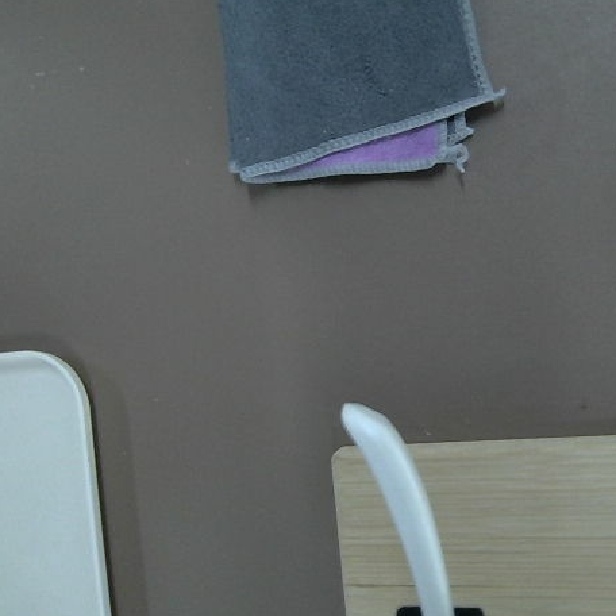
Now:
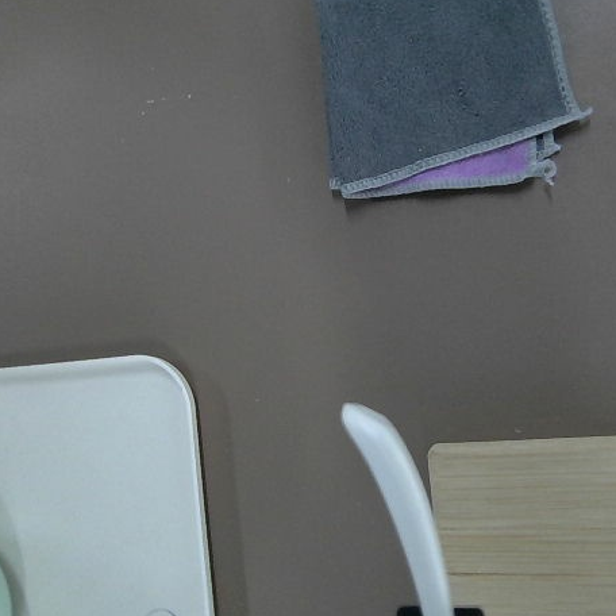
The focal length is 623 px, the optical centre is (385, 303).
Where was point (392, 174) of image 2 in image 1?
[295, 158]
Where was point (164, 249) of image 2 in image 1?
[55, 236]
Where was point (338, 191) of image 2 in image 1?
[238, 174]
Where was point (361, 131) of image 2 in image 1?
[262, 110]
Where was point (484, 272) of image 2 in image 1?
[393, 264]
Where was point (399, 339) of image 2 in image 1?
[304, 336]
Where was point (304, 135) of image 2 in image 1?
[204, 114]
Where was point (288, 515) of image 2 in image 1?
[189, 523]
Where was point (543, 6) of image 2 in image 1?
out of view
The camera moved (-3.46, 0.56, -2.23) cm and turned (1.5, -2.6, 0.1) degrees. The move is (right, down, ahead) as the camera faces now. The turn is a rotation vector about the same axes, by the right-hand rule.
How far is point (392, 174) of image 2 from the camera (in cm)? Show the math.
Match in image 1: (295, 158)
Lens distortion: small
Without the rotation = (295, 158) rotated by (-1.5, 2.6, -0.1) degrees = (324, 176)
Disparity in x = 324 - 392 = -68 px
Pixels from centre = 324 - 385 = -61 px
Depth = (focal length · move right - pixels from centre · move ahead) / disparity = (623 · (-3.46) - (-61) · (-2.23)) / (-68) = (-2155.58 - 136.03) / (-68) = -2291.61 / (-68) = 33.7 cm
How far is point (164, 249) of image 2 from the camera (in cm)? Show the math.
Match in image 1: (55, 236)
Lens distortion: small
Without the rotation = (55, 236) rotated by (-1.5, 2.6, -0.1) degrees = (91, 254)
Disparity in x = 91 - 164 = -73 px
Pixels from centre = 91 - 385 = -294 px
Depth = (focal length · move right - pixels from centre · move ahead) / disparity = (623 · (-3.46) - (-294) · (-2.23)) / (-73) = (-2155.58 - 655.62) / (-73) = -2811.2 / (-73) = 38.5 cm
